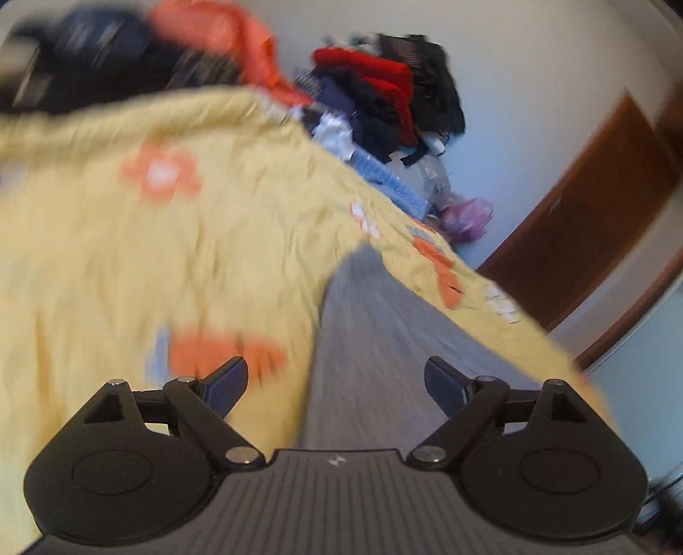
What's the camera-distance offset of the point at (419, 71) beyond the point at (419, 536)?
(A) 2279 mm
(B) 1325 mm
(C) 3920 mm
(D) 771 mm
(B)
Is it the point at (335, 460) or the point at (595, 201) that's closer to the camera?
(A) the point at (595, 201)
(B) the point at (335, 460)
(B)
In this picture, how far from the camera is the point at (375, 281)?
(A) 346 mm
(B) 1147 mm
(C) 516 mm
(D) 769 mm
(A)
Looking at this photo, what's the depth of the point at (280, 43)?
(A) 1902 mm
(B) 655 mm
(C) 1116 mm
(D) 3241 mm
(A)
how far the point at (595, 201) from the point at (280, 43)
(A) 1262 mm
(B) 2657 mm
(B)
How far is the point at (419, 71) located from the point at (419, 536)?
(A) 3029 mm
(B) 1810 mm
(B)
